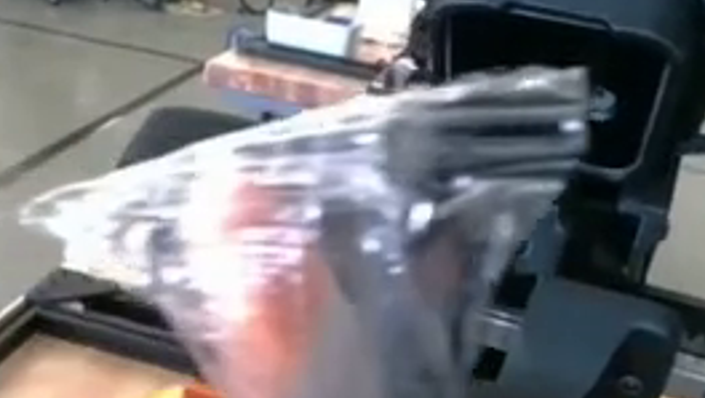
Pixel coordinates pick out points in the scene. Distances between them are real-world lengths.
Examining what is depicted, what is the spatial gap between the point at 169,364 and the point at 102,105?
145.75 inches

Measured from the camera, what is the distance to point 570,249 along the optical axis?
0.651 ft

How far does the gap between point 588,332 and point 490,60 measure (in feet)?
0.19

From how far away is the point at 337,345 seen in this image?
78 millimetres

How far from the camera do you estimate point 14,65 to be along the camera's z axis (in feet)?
15.03

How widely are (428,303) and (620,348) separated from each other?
10.4cm

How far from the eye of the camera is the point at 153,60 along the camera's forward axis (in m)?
5.11

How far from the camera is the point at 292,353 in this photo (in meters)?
0.08

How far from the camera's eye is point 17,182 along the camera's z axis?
3.18 meters

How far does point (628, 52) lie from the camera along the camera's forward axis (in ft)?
0.54

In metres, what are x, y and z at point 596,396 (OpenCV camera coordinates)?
(0.050, 0.041, 0.178)

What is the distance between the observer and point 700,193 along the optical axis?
4229mm

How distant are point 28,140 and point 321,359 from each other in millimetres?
3751

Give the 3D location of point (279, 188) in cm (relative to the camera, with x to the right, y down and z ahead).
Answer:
(-0.7, -0.1, 7.8)

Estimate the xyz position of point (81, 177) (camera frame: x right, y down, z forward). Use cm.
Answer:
(-104.9, -8.1, 330.7)

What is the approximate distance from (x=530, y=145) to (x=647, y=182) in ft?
0.38

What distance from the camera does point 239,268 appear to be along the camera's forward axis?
0.248 feet

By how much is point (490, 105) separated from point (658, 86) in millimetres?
96
